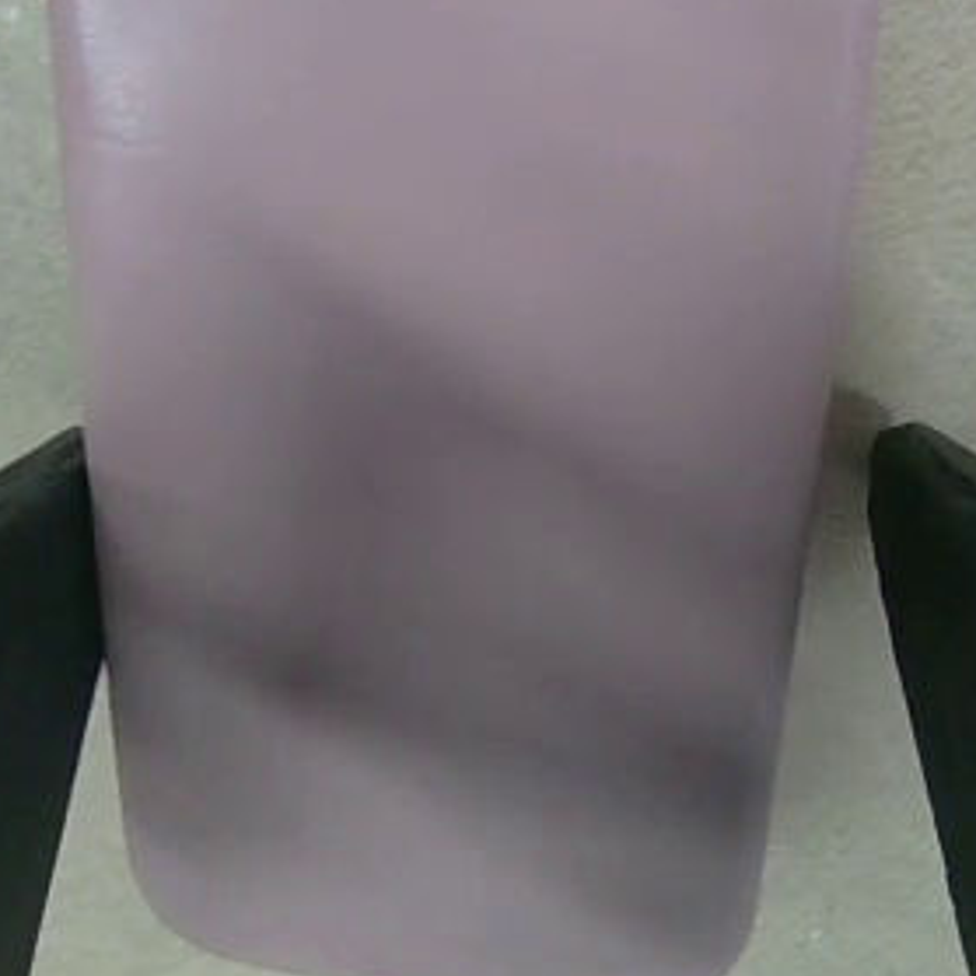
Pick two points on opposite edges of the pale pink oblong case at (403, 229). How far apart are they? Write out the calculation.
Real size ≈ 6.8 cm
Endpoints: (71, 229), (844, 229)
Size in the image = 844 - 71 = 773 px
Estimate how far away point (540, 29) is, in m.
0.11
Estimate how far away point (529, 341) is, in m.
0.12
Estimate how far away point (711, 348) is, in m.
0.12
